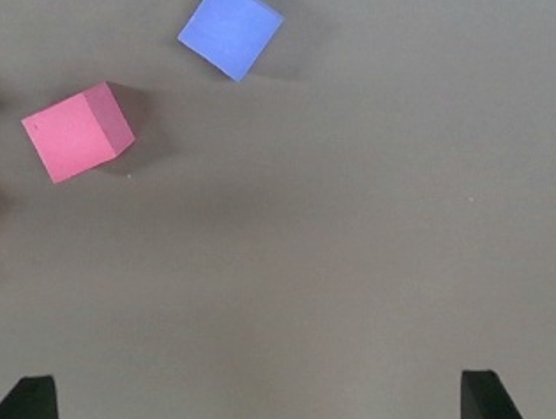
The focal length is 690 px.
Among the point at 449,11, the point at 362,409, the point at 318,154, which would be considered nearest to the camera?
the point at 449,11

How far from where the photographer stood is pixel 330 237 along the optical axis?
25.02 inches

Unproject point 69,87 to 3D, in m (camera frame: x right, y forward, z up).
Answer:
(-0.185, 0.608, 0.109)

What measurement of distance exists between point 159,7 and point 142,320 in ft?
0.975

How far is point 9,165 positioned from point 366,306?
35.6cm

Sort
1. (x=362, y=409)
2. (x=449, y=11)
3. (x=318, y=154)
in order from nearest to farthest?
(x=449, y=11) → (x=318, y=154) → (x=362, y=409)

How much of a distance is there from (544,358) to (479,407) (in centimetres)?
57.4

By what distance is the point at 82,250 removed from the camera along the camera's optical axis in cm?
65.8

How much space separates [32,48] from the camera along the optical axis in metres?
0.599

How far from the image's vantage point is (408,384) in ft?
2.228

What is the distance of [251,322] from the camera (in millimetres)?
670

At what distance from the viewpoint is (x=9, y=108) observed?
0.618m

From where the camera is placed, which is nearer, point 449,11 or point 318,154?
point 449,11

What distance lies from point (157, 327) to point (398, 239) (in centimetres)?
24.6

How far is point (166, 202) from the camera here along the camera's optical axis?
636 millimetres

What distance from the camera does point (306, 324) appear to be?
2.185 feet

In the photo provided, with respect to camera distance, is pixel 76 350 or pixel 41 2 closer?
pixel 41 2

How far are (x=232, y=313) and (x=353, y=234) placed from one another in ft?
0.462

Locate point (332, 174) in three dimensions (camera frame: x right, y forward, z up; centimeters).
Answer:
(5.0, 61.6, 3.3)

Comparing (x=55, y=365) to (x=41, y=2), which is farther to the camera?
(x=55, y=365)

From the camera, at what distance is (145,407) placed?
70.8 cm

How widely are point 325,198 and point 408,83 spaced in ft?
0.418

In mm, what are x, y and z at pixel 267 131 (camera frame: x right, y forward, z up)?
(-9, 607, 70)
